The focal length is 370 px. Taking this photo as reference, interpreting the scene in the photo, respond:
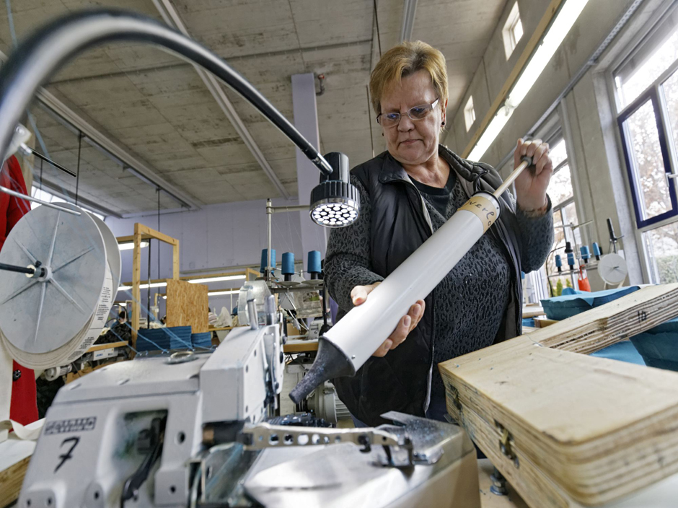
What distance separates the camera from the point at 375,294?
65cm

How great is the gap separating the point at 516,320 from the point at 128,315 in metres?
3.58

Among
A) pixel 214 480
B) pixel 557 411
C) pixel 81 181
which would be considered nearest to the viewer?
pixel 557 411

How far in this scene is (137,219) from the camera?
30.3 feet

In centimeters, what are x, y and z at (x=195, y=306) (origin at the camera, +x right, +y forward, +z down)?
(-141, 366, 51)

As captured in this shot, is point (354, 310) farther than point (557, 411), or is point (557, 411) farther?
point (354, 310)

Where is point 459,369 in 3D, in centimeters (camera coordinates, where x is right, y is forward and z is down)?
(19, 60, 19)

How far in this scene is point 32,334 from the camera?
0.86 m

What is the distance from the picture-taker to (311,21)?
161 inches

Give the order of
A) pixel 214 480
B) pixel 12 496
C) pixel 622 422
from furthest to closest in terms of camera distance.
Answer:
pixel 12 496 > pixel 214 480 > pixel 622 422

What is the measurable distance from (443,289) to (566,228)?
403 cm

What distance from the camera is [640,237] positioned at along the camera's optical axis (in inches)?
120

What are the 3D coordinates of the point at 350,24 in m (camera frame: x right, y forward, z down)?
(0.13, 4.20, -2.58)

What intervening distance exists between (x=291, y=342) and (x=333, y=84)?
3983mm

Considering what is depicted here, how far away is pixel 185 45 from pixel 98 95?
5.79 m

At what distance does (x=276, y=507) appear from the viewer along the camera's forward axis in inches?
15.4

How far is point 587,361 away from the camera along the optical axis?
1.56 feet

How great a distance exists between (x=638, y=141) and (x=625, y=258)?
0.96m

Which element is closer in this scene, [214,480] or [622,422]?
[622,422]

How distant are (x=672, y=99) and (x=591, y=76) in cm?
72

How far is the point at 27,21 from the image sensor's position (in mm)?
3611

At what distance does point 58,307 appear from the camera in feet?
2.91

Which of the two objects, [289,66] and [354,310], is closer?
[354,310]
